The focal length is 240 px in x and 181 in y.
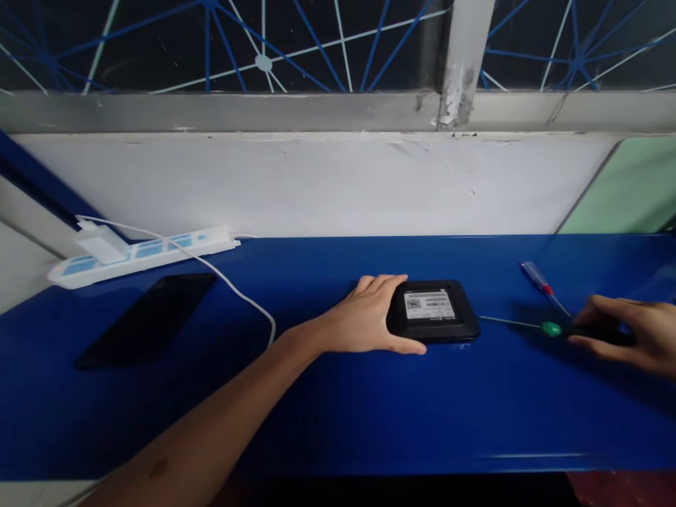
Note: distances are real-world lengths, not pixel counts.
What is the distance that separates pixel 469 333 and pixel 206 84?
1.945ft

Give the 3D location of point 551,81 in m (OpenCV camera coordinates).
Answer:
(0.351, -0.380, 0.309)

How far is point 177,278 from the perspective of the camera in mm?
558

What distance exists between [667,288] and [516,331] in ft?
2.152

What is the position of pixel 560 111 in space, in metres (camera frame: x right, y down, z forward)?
(0.388, -0.331, 0.329)

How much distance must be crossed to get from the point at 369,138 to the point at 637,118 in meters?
0.485

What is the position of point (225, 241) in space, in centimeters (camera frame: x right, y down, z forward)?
(-19.6, -3.0, 50.6)

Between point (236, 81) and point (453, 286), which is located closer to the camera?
point (453, 286)

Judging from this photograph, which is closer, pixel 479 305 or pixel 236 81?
pixel 479 305

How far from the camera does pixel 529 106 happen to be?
0.336m

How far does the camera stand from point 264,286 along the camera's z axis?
0.428 meters

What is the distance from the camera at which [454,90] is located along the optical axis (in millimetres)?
318

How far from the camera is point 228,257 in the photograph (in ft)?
1.654

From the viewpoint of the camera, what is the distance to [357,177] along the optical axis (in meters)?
0.403

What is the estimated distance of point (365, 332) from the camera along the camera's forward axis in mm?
265

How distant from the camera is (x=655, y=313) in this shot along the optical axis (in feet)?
0.497

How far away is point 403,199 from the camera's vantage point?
1.384 feet

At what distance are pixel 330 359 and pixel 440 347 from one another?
120 millimetres

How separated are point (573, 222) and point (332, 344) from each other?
1.751 ft

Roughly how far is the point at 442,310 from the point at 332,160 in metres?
0.335
